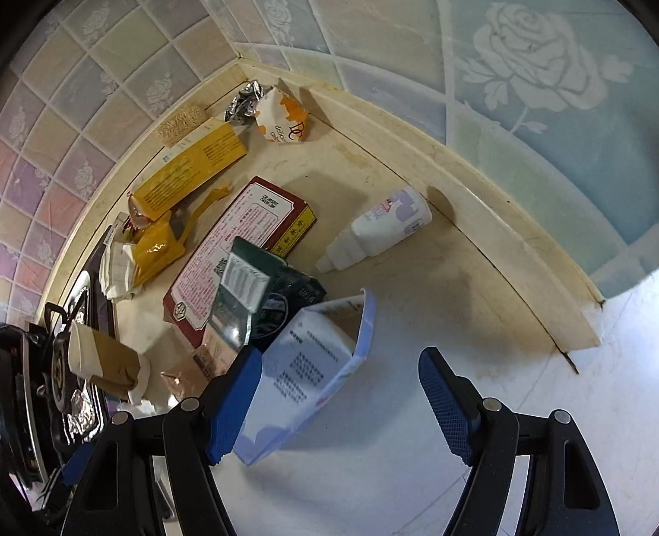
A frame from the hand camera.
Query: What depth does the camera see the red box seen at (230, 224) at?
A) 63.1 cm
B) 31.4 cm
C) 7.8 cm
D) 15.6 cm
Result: D) 15.6 cm
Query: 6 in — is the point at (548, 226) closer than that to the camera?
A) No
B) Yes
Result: B) Yes
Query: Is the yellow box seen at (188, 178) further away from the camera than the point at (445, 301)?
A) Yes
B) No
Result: A) Yes
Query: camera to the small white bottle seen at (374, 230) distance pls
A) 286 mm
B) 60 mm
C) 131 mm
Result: C) 131 mm
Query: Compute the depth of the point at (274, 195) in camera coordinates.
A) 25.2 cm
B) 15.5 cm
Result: B) 15.5 cm
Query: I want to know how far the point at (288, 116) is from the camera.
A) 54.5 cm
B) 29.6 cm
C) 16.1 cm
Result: C) 16.1 cm
